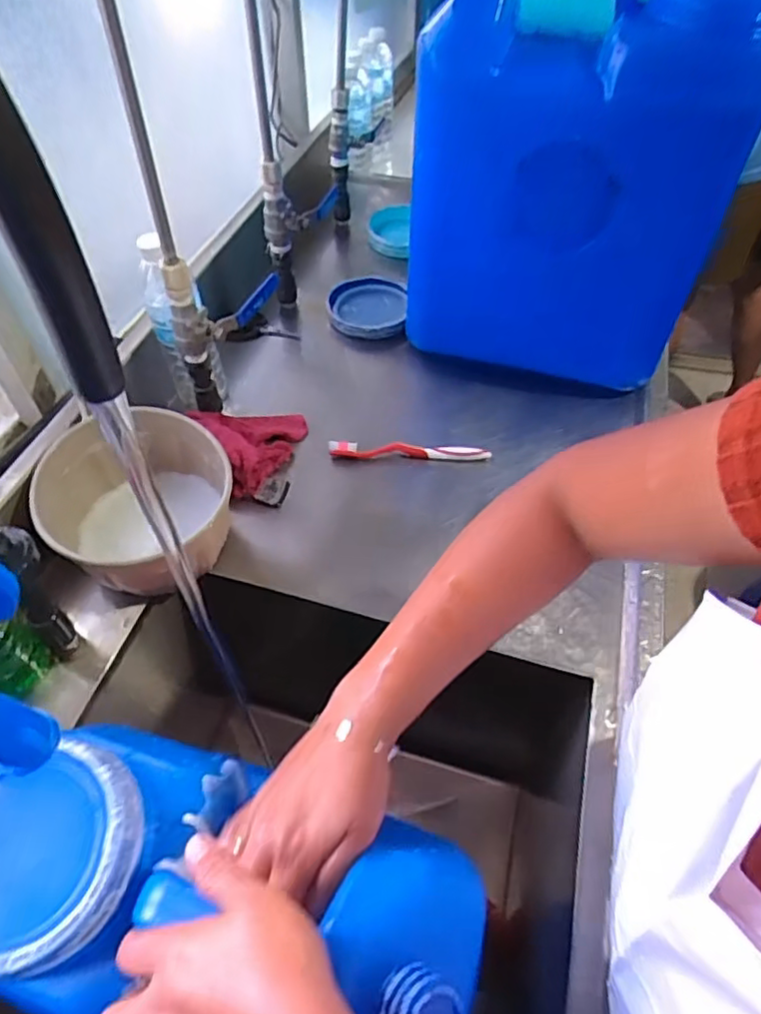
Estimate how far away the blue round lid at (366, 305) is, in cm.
88.1
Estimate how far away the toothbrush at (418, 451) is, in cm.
72.8
